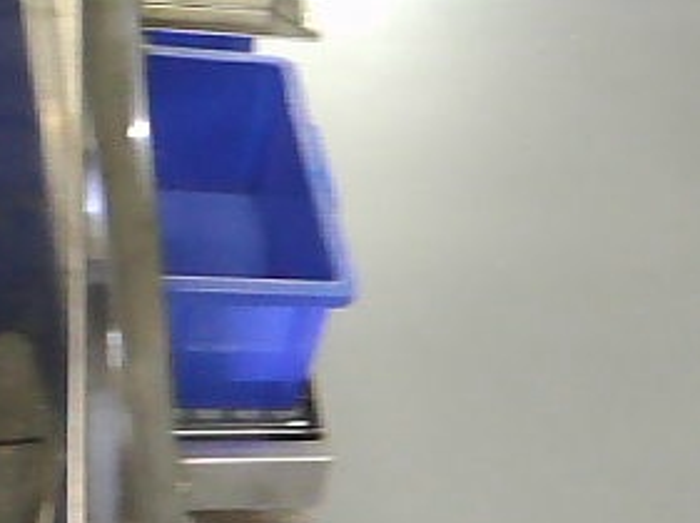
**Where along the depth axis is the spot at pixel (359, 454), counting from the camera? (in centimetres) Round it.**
The camera sees the spot at pixel (359, 454) at a depth of 141 centimetres.

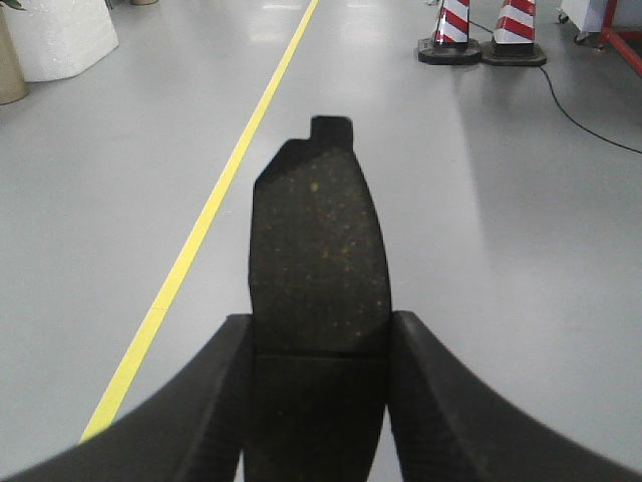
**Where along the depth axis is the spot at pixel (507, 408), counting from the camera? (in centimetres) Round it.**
The camera sees the spot at pixel (507, 408) at a depth of 8 centimetres.

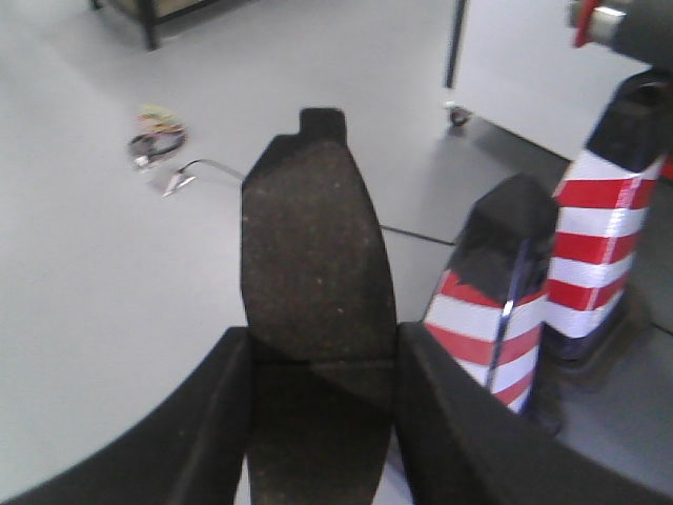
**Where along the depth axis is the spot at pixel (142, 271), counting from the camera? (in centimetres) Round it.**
The camera sees the spot at pixel (142, 271) at a depth of 144 centimetres.

